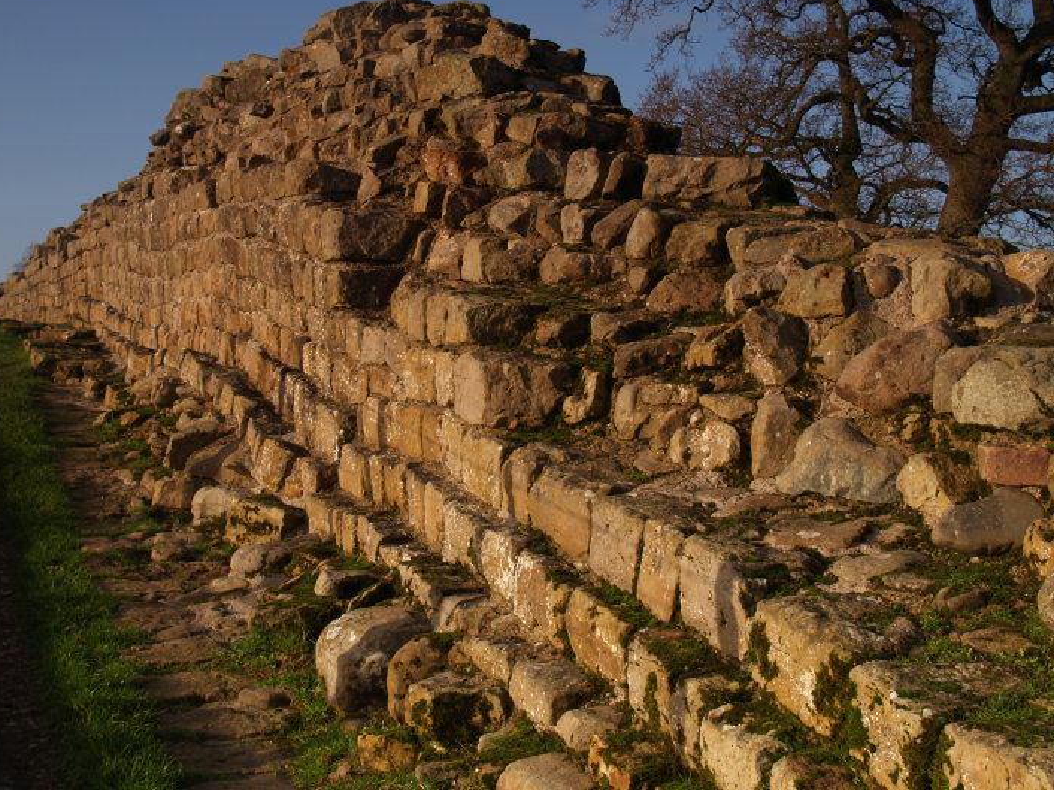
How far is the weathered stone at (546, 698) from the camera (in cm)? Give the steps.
Opposite edges: (507, 690), (596, 690)
True size ≈ 37.9 cm
Size in the image = 596 − 507 = 89 px
Focal length ≈ 1110 px
Depth = focal length × true size / size in the image = 1110 × 37.9 / 89 = 472.7 cm
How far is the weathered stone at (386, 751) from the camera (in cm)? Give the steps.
Opposite edges: (355, 752), (418, 755)
True size ≈ 28.2 cm
Size in the image = √((418 − 355)² + (755 − 752)²) = 63 px
Depth = focal length × true size / size in the image = 1110 × 28.2 / 63 = 496.9 cm
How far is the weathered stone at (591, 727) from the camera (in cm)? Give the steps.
Opposite edges: (563, 742), (614, 707)
True size ≈ 24.3 cm
Size in the image = √((614 − 563)² + (742 − 707)²) = 62 px
Depth = focal length × true size / size in the image = 1110 × 24.3 / 62 = 435.0 cm
